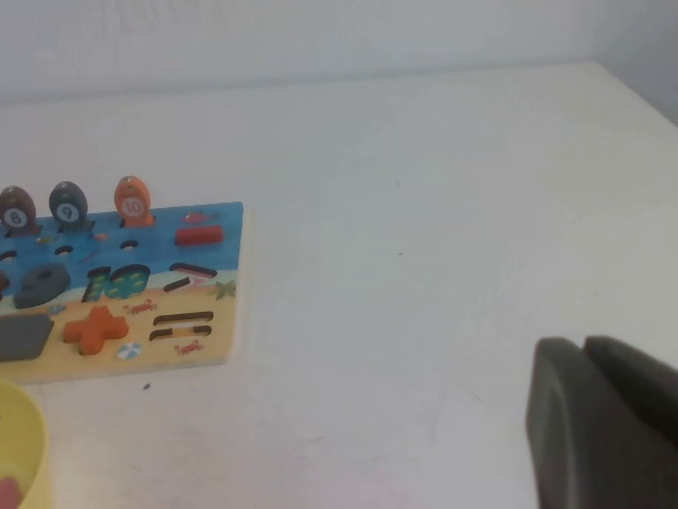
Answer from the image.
Query: Guess how far point (427, 292) is from the lens.
1. 3289 millimeters 2. 395 millimeters 3. 800 millimeters 4. 1622 millimeters
Result: 2.
Query: How far does the camera sit from the board at (218, 256)?
1. 731 millimeters 2. 435 millimeters
Result: 2.
Query: Looking at this photo, what's the depth of point (269, 406)?
1. 682 millimeters 2. 326 millimeters 3. 75 millimeters 4. 156 millimeters
Result: 2.
Query: Tell me the distance between the camera and point (574, 196).
1. 477 millimeters 2. 865 millimeters 3. 1568 millimeters
Result: 1.
Query: Given point (359, 450) and point (475, 247), return the one farther from the camera.
1. point (359, 450) 2. point (475, 247)
Result: 2.
